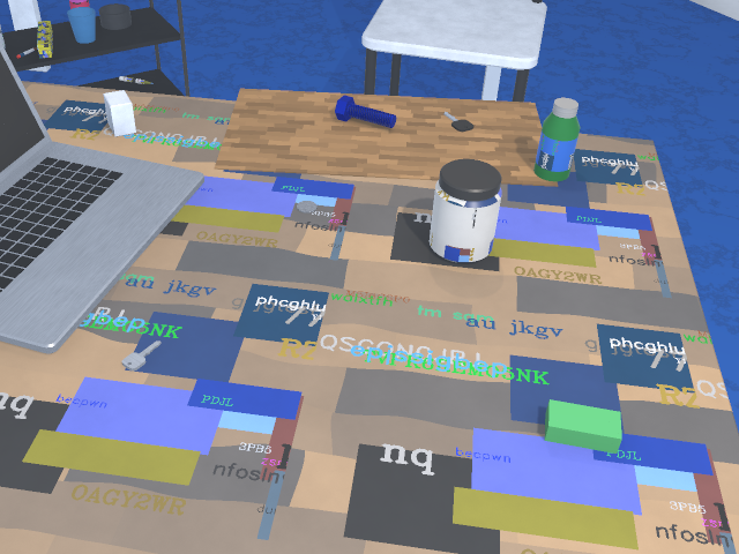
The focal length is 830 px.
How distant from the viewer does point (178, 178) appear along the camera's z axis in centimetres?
104.1

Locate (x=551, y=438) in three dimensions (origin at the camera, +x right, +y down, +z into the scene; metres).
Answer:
(0.162, 0.144, 0.750)

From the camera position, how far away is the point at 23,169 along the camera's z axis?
1041mm

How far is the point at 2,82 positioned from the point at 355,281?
521 millimetres

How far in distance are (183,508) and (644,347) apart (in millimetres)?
483

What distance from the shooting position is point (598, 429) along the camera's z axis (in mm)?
741

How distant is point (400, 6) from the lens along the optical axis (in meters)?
2.25

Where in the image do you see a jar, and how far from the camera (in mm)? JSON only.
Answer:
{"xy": [465, 210], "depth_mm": 900}

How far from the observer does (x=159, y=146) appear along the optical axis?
112.4 cm

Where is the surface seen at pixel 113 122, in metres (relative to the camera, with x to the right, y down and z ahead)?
(-0.350, -0.211, 1.123)

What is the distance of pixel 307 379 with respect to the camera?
79.8 centimetres

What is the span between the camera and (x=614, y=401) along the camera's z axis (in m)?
0.80

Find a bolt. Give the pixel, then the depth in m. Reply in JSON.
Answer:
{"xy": [361, 113], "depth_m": 1.179}

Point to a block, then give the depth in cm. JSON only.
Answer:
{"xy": [119, 113], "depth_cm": 111.9}

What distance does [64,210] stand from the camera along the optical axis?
973mm

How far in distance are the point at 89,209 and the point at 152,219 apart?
8.1cm

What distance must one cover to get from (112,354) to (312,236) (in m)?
0.28

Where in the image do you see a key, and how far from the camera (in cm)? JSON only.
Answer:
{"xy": [139, 358], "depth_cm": 80.2}
